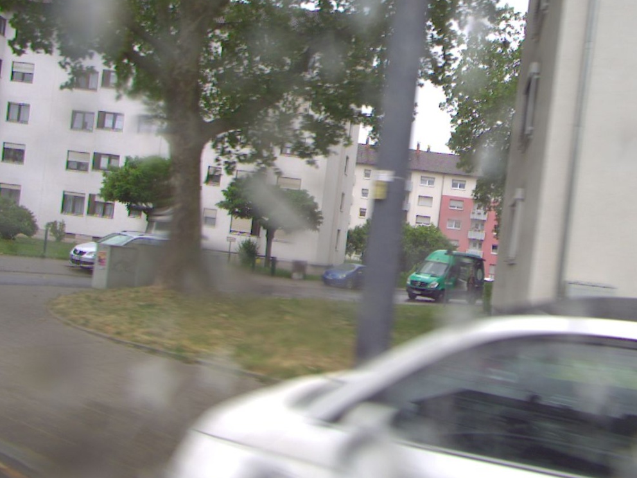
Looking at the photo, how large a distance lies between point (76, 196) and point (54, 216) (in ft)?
6.87

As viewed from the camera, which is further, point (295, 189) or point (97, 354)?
point (295, 189)

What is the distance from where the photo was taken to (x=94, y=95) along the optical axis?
4772 cm

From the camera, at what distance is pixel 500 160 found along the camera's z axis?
36.0 m

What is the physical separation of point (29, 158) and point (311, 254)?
2095 centimetres

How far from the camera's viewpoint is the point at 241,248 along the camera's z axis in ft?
137

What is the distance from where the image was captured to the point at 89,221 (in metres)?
46.4

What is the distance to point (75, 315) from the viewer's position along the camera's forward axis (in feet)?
34.6

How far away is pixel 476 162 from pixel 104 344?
30.8 m

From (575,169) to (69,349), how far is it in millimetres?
7754

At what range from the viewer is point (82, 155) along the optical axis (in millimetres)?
47726

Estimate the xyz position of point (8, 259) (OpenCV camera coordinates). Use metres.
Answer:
(-10.98, 0.80, 24.98)

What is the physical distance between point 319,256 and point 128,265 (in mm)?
29290

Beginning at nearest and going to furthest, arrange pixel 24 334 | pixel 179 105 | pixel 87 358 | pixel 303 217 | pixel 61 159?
pixel 87 358 → pixel 24 334 → pixel 179 105 → pixel 303 217 → pixel 61 159

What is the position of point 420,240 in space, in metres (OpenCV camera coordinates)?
(10.47, 0.11, 63.79)

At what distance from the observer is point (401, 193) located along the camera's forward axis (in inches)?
275

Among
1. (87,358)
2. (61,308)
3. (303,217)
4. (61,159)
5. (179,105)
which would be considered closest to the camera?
(87,358)

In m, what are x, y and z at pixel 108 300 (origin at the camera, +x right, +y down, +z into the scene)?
(-3.85, 1.13, 12.62)

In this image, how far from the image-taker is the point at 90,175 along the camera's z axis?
47.5 m

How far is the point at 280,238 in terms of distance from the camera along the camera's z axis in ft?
146

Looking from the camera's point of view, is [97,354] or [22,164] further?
[22,164]

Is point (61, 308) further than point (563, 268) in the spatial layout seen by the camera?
Yes

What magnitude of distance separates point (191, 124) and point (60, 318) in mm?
5062
